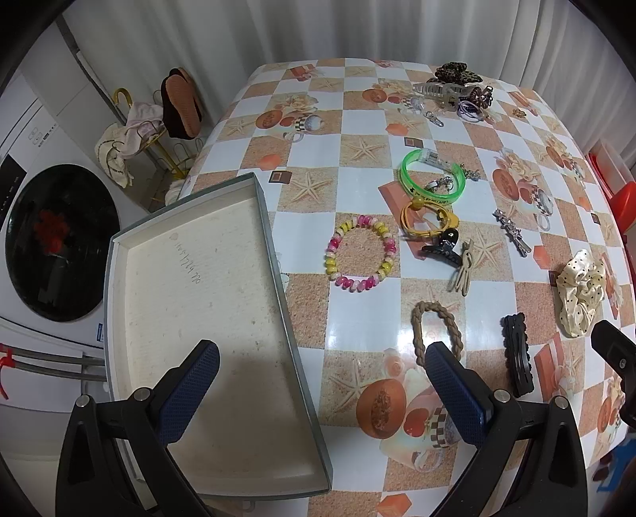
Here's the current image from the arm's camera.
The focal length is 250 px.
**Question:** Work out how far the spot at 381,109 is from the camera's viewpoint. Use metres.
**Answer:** 0.31m.

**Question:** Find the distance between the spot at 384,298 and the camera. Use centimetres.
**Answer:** 21cm.

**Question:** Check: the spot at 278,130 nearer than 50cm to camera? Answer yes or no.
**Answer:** Yes.

